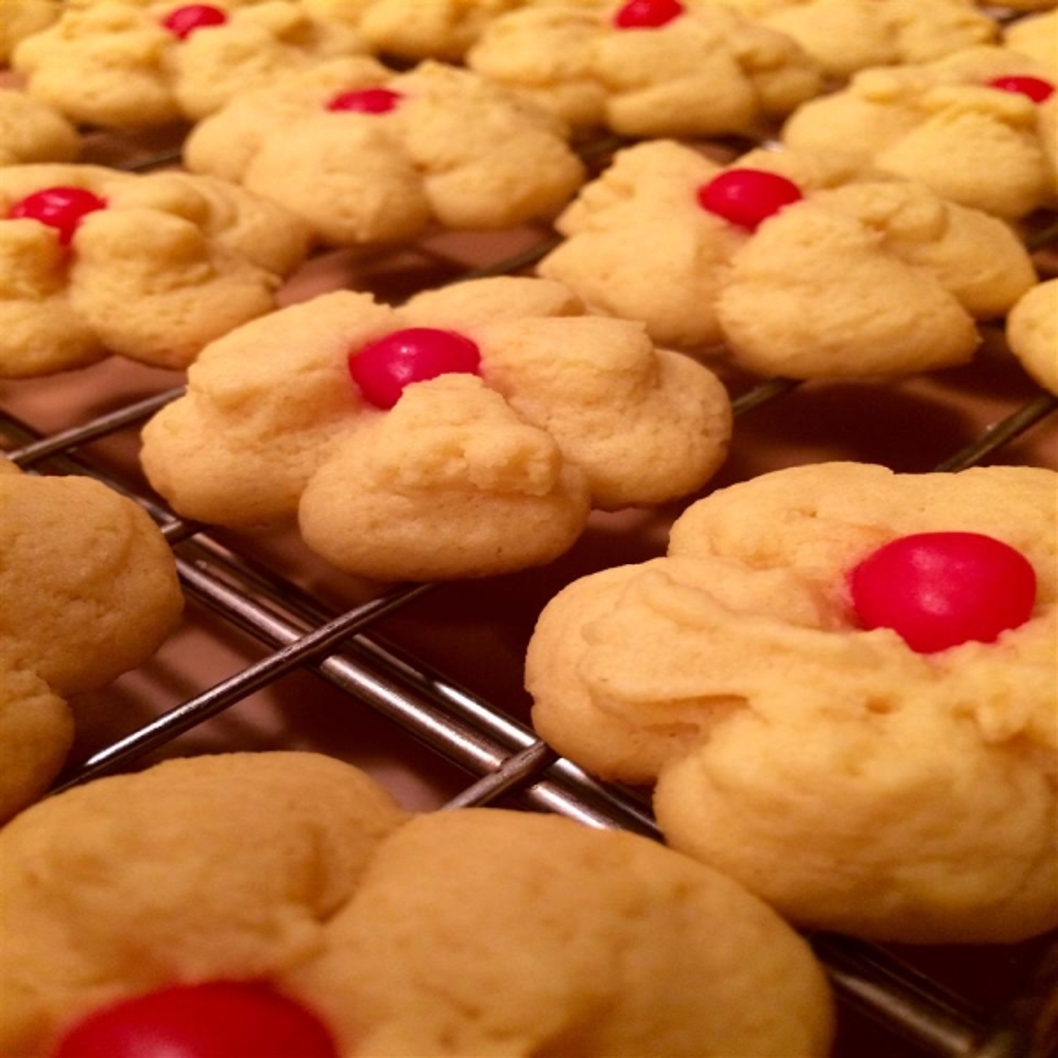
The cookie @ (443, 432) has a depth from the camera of 13 cm.
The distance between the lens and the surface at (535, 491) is 13 cm.
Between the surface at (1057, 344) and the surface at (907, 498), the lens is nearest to the surface at (907, 498).
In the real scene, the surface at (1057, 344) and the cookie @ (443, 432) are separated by 5 cm, point to point.
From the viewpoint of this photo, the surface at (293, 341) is 14 cm away.
